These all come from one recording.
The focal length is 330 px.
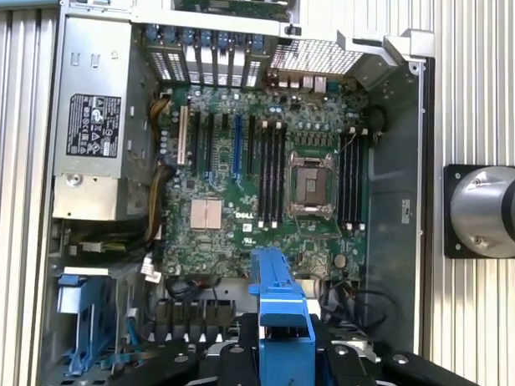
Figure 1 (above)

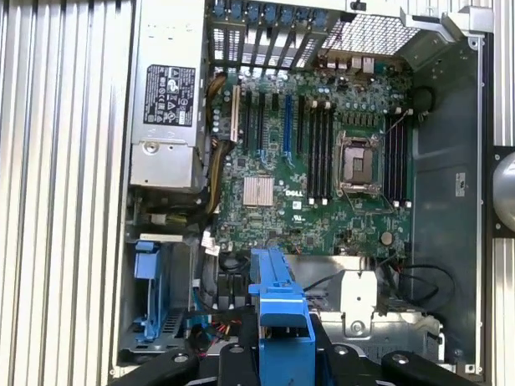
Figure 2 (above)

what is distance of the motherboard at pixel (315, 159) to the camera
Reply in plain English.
The camera sees the motherboard at pixel (315, 159) at a depth of 51.2 centimeters.
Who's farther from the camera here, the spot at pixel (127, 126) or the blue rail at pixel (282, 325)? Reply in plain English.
Of the spot at pixel (127, 126) and the blue rail at pixel (282, 325), the one with the larger depth is the spot at pixel (127, 126).
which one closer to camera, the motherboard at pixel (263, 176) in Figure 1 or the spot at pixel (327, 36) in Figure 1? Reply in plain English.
Depth-wise, of the motherboard at pixel (263, 176) in Figure 1 and the spot at pixel (327, 36) in Figure 1, the nearer is the spot at pixel (327, 36) in Figure 1.
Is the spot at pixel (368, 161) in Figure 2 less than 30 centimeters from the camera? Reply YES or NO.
NO
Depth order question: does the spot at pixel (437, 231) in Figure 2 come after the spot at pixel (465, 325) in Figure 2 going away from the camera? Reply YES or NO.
YES
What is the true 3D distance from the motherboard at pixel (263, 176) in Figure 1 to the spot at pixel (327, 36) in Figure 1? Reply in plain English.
From the motherboard at pixel (263, 176) in Figure 1 to the spot at pixel (327, 36) in Figure 1 it is 21.2 centimeters.
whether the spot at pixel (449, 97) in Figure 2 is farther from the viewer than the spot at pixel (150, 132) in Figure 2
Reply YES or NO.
YES
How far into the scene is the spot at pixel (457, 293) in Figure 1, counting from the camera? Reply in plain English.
From the lens, the spot at pixel (457, 293) in Figure 1 is about 55.7 centimeters away.
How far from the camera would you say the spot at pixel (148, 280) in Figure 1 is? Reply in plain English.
The spot at pixel (148, 280) in Figure 1 is at a depth of 41.9 centimeters.
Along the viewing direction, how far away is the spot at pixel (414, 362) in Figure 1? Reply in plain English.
The spot at pixel (414, 362) in Figure 1 has a depth from the camera of 9.4 centimeters.
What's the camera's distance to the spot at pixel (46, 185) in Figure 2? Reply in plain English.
Along the camera's viewing axis, the spot at pixel (46, 185) in Figure 2 is 49.1 centimeters out.
